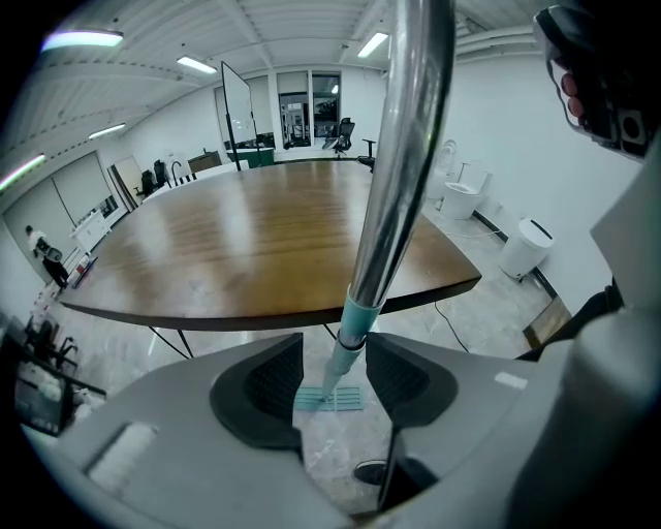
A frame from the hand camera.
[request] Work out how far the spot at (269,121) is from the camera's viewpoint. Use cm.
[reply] 312.5 centimetres
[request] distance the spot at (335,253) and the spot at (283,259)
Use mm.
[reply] 55 millimetres
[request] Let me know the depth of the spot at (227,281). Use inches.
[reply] 5.3 inches
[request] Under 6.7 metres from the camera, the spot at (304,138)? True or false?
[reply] true
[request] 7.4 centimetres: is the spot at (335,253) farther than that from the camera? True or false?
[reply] true
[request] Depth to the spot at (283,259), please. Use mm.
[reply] 158 millimetres
